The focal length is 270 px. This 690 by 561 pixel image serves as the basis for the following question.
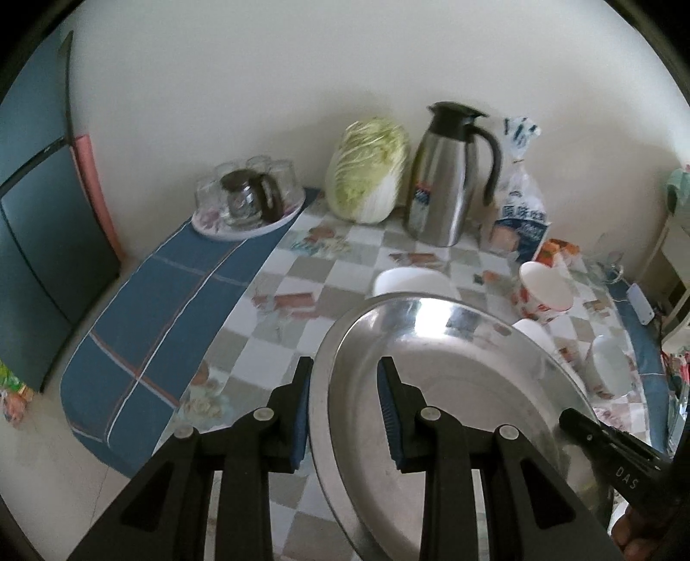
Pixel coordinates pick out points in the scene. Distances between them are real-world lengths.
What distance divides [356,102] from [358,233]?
303 millimetres

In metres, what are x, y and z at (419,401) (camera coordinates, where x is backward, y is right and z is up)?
(-0.092, 0.029, -0.040)

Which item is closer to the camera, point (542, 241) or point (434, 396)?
point (434, 396)

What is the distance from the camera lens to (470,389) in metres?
0.177

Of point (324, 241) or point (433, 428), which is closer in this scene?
point (433, 428)

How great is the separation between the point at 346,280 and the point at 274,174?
316 mm

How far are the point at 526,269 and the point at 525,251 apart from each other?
3.98 inches

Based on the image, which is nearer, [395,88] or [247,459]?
[247,459]

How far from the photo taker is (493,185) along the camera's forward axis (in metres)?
0.355

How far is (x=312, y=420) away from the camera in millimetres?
92

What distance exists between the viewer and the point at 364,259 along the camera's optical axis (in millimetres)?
451

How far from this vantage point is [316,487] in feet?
0.696

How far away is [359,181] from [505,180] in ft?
0.954

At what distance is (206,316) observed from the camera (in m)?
0.358

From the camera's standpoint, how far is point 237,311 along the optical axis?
0.366 metres

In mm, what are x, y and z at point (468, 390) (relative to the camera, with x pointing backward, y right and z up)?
(-176, 95, -71)

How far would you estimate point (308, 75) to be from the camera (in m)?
0.437

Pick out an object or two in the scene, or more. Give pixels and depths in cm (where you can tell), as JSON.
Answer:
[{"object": "strawberry bowl", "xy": [546, 291], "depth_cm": 36.8}, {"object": "dark cabinet", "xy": [30, 242]}, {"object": "steel thermos jug", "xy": [449, 173], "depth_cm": 39.5}, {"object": "blue cloth", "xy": [164, 328], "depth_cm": 33.9}, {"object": "white bowl", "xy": [410, 281], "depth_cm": 35.2}, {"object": "cabbage", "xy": [367, 171], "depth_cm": 41.5}]
